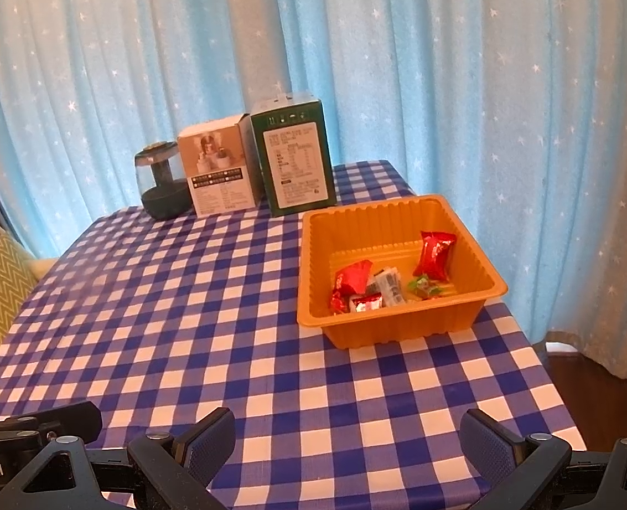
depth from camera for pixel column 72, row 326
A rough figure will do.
Pixel column 72, row 326 sits about 59 cm away.
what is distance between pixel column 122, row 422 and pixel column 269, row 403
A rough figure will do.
That's roughly 17 cm.
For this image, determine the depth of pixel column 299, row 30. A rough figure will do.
Close to 94 cm.
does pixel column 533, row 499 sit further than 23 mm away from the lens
Yes.
